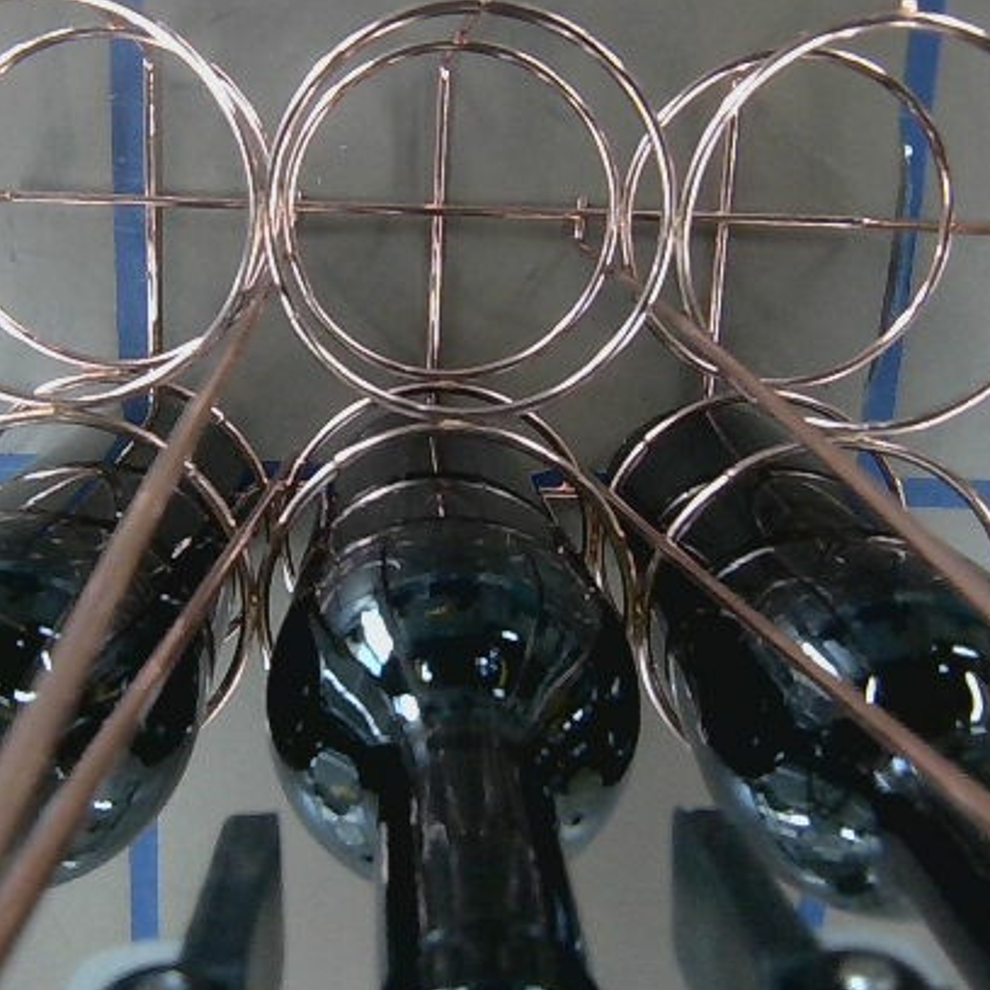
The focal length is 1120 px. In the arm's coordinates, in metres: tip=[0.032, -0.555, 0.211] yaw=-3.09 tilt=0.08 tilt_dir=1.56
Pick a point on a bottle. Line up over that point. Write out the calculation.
Bottle: pixel (452, 687)
Spot straight below the gripper: (432, 523)
Error right in the picture ≈ -0.002 m
Error up in the picture ≈ 0.017 m (measured in the arm's xy plane; from this camera angle, the point appears below the landing spot)
Picture right, in the arm's axes = (cos(yaw), sin(yaw)) = (cos(-3.09), sin(-3.09)) = (-0.999, -0.052)
Picture up, in the arm's axes = (-sin(yaw), cos(yaw)) = (0.052, -0.999)
Move = error right · picture right + error up · picture up = -0.002 · (-0.999, -0.052) + 0.017 · (0.052, -0.999) = (0.003, -0.017) m
New position = tip + move = (0.032, -0.555) + (0.003, -0.017) = (0.035, -0.572) m
Distance to move = √(0.003² + (-0.017)²) = 0.017 m
Already lined up (within 0.02 m)? 0.017 < 0.02, so yes
